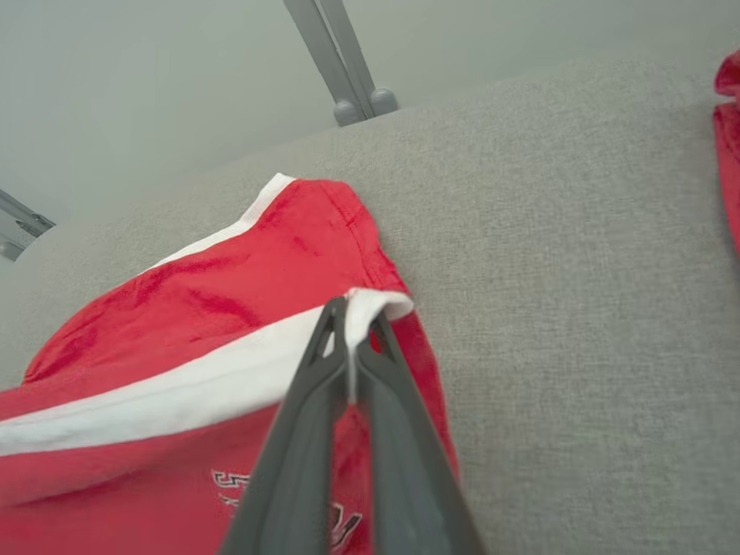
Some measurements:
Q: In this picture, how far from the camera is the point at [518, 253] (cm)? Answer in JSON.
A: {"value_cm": 21.8}
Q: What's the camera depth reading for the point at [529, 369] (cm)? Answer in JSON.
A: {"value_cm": 18.5}
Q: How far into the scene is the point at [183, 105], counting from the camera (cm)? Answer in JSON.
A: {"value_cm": 67.5}
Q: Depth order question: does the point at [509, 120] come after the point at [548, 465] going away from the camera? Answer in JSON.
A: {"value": true}
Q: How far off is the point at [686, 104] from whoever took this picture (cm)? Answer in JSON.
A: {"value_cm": 24.0}
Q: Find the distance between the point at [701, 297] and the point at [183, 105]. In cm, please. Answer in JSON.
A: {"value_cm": 77.5}
